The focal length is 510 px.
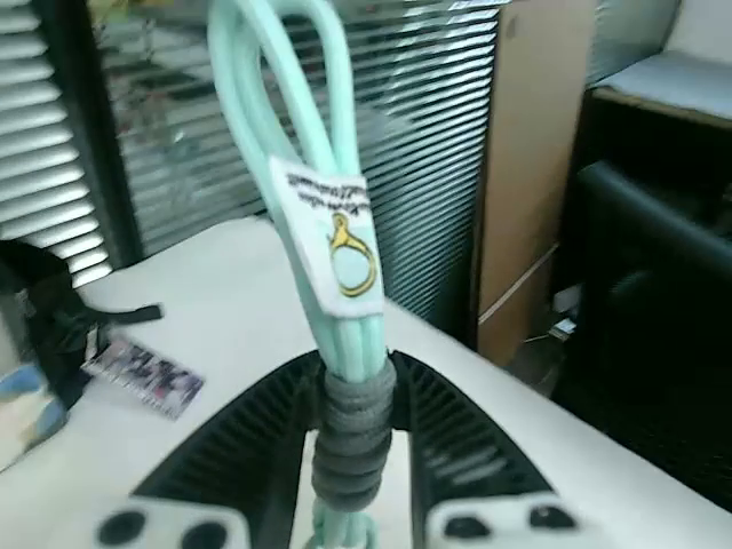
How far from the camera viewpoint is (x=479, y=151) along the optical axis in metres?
1.103

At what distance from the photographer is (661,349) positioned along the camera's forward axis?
0.544m

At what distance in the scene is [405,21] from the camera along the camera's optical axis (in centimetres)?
81.0

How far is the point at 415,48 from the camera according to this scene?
33.47 inches

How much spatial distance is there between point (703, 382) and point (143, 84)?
68.3cm

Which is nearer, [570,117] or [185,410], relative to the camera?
[185,410]

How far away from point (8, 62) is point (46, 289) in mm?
241

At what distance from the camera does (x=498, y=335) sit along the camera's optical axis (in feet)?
4.406

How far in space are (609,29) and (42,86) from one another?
1201 millimetres

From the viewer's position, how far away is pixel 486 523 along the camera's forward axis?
77mm

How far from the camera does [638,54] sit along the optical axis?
1426mm

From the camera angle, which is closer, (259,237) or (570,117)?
(259,237)

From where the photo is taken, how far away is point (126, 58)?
0.562 meters

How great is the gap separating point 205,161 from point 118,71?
15.3cm

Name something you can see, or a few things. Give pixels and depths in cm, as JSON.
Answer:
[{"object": "small printed card", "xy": [143, 371], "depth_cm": 49.1}]

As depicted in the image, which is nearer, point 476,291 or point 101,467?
point 101,467

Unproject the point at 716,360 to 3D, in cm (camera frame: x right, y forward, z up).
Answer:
(32.3, 49.3, -8.2)

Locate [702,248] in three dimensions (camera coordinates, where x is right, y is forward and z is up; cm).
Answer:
(26.1, 41.5, 2.1)
